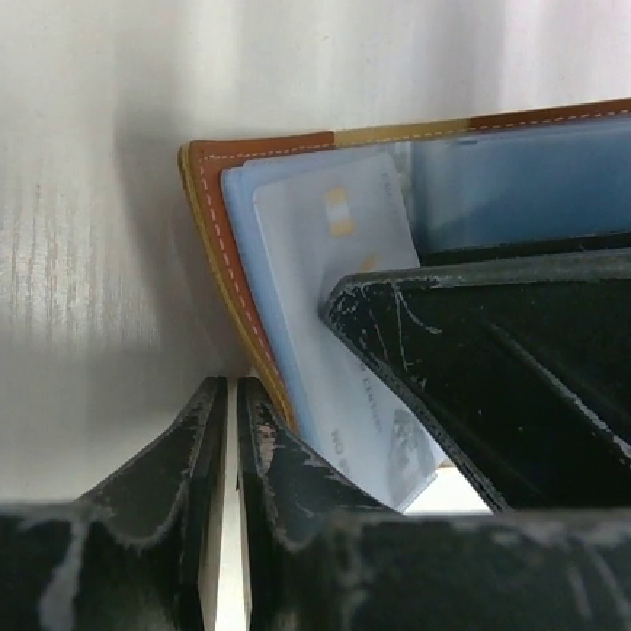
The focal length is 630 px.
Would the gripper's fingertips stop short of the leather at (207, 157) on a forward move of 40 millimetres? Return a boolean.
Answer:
false
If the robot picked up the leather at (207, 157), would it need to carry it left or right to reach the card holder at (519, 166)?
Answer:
right
